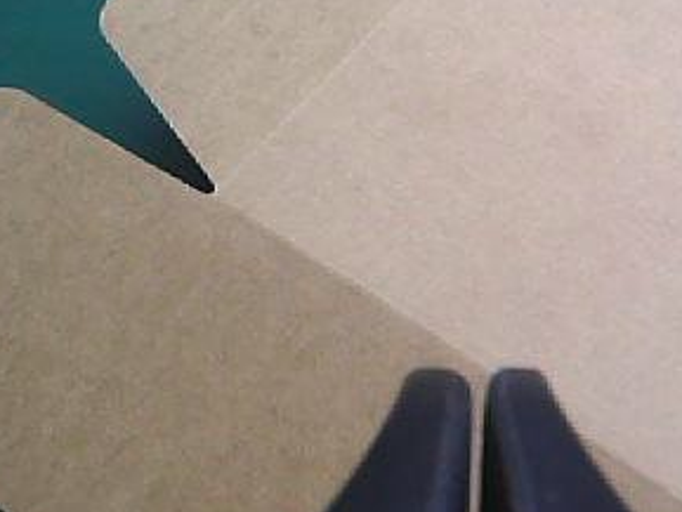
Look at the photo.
Relative to the camera, the spot at (659,171) sits at a depth of thirty-two centimetres.
The spot at (348,135) and the spot at (79,206) sit about eight centimetres from each other.
As far as I can tell, the spot at (348,135) is thirty-four centimetres from the camera.
Subtracting the depth of the spot at (263,491) from that of the spot at (79,206) gives five centimetres.
The z-distance from the camera to the spot at (345,34) is thirty-seven centimetres.
The image puts the spot at (461,270) at a depth of thirty-one centimetres.
The z-distance from the camera to the spot at (270,300) is thirty-one centimetres.
